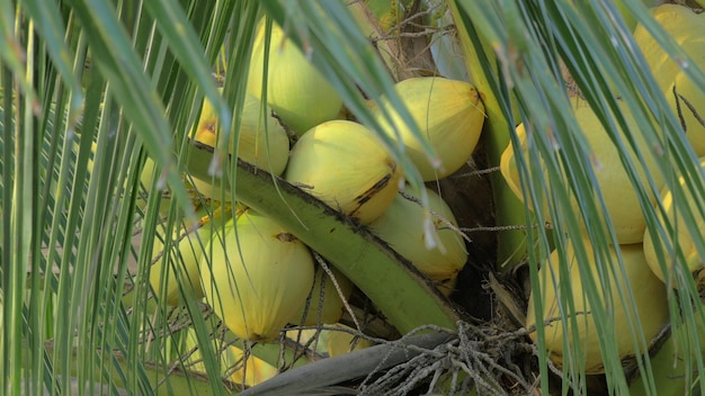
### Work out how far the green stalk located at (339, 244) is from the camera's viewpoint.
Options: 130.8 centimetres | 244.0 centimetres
244.0 centimetres

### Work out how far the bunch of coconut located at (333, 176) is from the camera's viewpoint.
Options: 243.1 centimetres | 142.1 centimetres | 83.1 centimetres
243.1 centimetres

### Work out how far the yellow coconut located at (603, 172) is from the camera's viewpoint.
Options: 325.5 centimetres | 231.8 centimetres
231.8 centimetres

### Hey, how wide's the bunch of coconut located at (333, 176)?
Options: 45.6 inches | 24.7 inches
24.7 inches

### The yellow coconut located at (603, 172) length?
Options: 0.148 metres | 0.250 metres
0.250 metres

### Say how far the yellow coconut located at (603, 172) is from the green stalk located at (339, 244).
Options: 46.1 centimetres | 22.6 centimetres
46.1 centimetres

